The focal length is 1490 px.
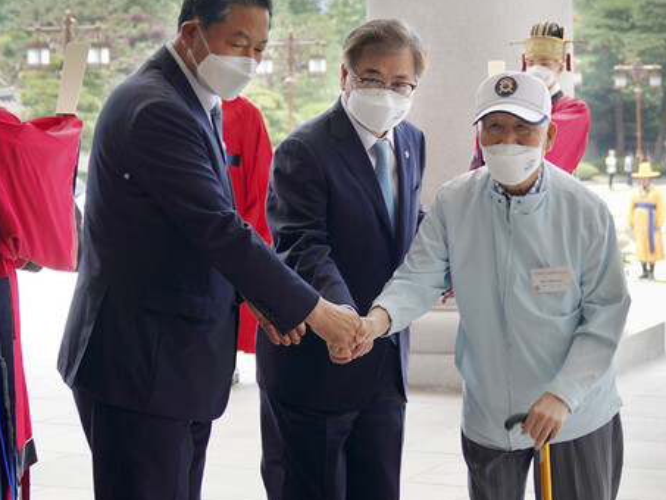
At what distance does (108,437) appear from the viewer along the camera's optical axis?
10.9 feet

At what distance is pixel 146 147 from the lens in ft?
10.7

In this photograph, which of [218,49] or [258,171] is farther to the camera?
[258,171]

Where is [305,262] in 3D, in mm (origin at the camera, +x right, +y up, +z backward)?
(-70, -32, -3728)

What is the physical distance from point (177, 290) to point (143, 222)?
0.17 meters

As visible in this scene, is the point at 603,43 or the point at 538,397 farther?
the point at 603,43

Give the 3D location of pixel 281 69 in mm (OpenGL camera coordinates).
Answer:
(-1198, 4185, -34884)

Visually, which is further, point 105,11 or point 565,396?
point 105,11

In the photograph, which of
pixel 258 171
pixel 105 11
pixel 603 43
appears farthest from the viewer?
pixel 603 43

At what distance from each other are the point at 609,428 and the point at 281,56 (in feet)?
108

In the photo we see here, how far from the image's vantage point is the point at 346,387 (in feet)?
12.3

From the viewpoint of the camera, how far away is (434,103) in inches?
360

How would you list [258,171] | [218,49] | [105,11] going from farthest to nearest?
[105,11]
[258,171]
[218,49]

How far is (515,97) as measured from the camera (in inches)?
140

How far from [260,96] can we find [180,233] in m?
29.3

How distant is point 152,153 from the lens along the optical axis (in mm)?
3255

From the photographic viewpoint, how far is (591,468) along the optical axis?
145 inches

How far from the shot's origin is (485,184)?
3675 millimetres

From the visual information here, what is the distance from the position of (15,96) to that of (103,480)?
97.9ft

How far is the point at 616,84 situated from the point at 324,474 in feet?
109

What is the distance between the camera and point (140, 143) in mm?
3260

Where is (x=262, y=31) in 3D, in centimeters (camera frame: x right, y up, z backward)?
(-16, 50, -341)

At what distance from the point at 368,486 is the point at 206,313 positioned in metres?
0.77
